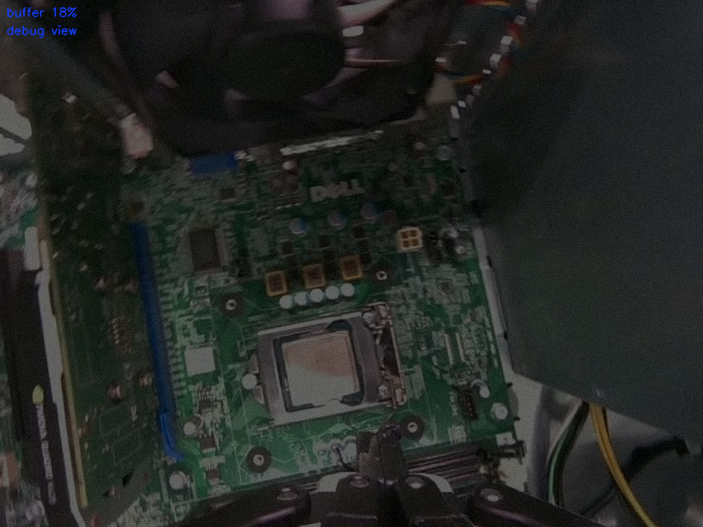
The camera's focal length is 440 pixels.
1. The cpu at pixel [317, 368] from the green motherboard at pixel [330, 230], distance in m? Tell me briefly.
About 0.068 m apart.
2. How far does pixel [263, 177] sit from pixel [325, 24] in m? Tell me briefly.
About 0.114 m, straight-line.
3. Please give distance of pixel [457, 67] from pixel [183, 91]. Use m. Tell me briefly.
Best guess: 0.120 m.
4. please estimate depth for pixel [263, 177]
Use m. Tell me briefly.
About 0.219 m from the camera.
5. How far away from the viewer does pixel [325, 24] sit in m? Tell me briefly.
Its depth is about 0.112 m.
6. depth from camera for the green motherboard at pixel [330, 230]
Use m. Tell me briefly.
I'd say 0.218 m.
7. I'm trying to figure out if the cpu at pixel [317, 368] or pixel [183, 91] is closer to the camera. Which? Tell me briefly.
I'd say pixel [183, 91].
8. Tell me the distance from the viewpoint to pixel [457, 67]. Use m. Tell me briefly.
About 0.194 m.
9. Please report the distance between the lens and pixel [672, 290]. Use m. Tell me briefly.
Its depth is about 0.108 m.
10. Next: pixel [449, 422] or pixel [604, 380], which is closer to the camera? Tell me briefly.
The closer one is pixel [604, 380].
